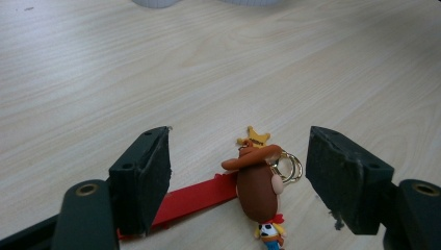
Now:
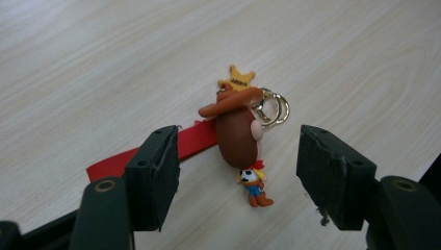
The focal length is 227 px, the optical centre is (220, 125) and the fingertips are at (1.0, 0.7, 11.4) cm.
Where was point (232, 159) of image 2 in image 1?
[252, 211]
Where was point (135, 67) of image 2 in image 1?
[164, 121]
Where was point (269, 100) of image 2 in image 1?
[283, 159]
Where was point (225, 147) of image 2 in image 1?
[245, 199]
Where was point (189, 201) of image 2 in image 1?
out of view
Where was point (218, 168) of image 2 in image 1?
[236, 222]
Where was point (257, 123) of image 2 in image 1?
[278, 177]
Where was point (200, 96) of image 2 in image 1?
[220, 152]
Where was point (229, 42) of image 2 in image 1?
[247, 106]
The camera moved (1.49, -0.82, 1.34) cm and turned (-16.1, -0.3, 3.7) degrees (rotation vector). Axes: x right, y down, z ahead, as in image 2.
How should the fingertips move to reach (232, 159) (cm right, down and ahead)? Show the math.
Match in image 1: (252, 211)
Lens distortion: small
Corrected for the turn = (252, 211) rotated by (16.1, 0.3, -3.7) degrees = (254, 141)
Disparity in x = 254 − 232 = 22 px
Pixels from centre = 254 − 220 = 34 px
Depth = (focal length × move right − pixels from centre × move ahead) / disparity = (227 × 1.49 − 34 × 1.34) / 22 = (338.23 − 45.56) / 22 = 292.67 / 22 = 13.3 cm
Right of the camera = (x − centre x) × depth / focal length = (232 − 220) × 13.3 / 227 = 0.7 cm
Down from the camera = (y − centre y) × depth / focal length = (159 − 125) × 13.3 / 227 = 2.0 cm
Offset = (right, down, depth) − fingertips = (0.7, 2.0, 13.3) − (1.0, 0.7, 11.4) = (-0.3, 1.3, 1.9) cm
Between the fingers? maybe
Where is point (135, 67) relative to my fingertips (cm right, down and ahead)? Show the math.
Match in image 1: (164, 121)
Lens distortion: small
Corrected for the turn = (164, 121) rotated by (16.1, 0.3, -3.7) degrees = (161, 59)
Disparity in x = 161 − 135 = 26 px
Pixels from centre = 161 − 220 = -59 px
Depth = (focal length × move right − pixels from centre × move ahead) / disparity = (227 × 1.49 − (-59) × 1.34) / 26 = (338.23 − (-79.06)) / 26 = 417.29 / 26 = 16.0 cm
Right of the camera = (x − centre x) × depth / focal length = (135 − 220) × 16.0 / 227 = -6.0 cm
Down from the camera = (y − centre y) × depth / focal length = (67 − 125) × 16.0 / 227 = -4.1 cm
Offset = (right, down, depth) − fingertips = (-6.0, -4.1, 16.0) − (1.0, 0.7, 11.4) = (-7.0, -4.8, 4.6) cm
Between the fingers? no
